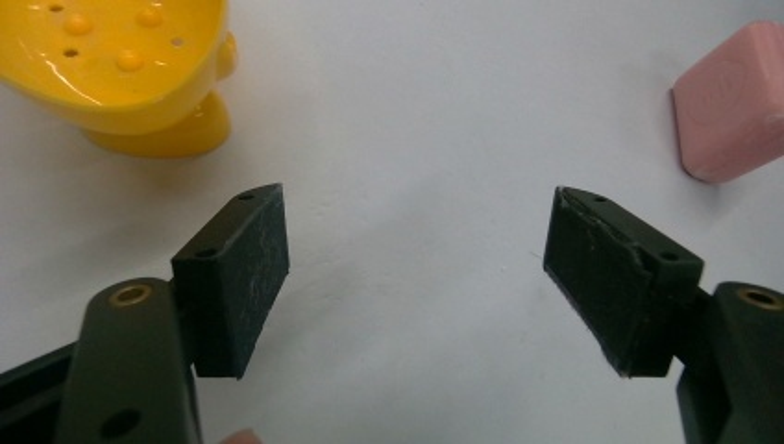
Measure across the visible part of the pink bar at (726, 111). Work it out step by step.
True size: about 7.9 cm
Edges: (726, 41), (726, 180)
Size in the image = 180 - 41 = 139 px
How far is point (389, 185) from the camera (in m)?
0.166
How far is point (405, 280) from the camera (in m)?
0.150
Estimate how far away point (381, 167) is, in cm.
16.9
